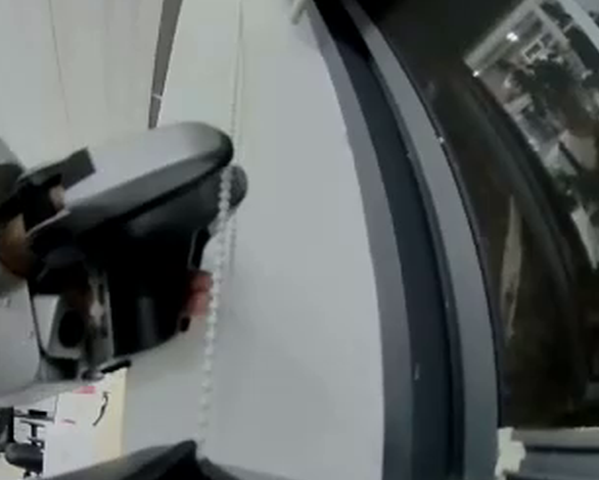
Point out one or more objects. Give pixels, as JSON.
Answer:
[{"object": "bead chain", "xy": [208, 326]}]

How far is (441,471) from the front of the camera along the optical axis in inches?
8.79

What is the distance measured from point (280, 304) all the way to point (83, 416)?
1530 mm

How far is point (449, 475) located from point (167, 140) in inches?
13.39

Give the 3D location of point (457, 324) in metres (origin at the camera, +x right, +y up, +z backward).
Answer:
(0.154, -0.073, -0.279)

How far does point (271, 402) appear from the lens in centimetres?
20.9

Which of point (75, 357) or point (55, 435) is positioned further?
point (55, 435)

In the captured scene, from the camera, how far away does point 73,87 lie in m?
1.392

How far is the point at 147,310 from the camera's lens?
14.4cm

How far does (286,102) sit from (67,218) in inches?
12.89

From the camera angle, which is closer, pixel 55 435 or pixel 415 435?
pixel 415 435

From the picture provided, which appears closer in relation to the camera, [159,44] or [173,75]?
[173,75]

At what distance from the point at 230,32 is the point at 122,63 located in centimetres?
144.8

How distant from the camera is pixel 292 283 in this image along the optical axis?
0.265 metres

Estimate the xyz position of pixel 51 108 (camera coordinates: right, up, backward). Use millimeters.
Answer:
(-1492, 958, -1452)

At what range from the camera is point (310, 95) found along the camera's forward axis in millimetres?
408

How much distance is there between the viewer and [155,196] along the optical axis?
4.86 inches

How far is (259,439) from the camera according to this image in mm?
191
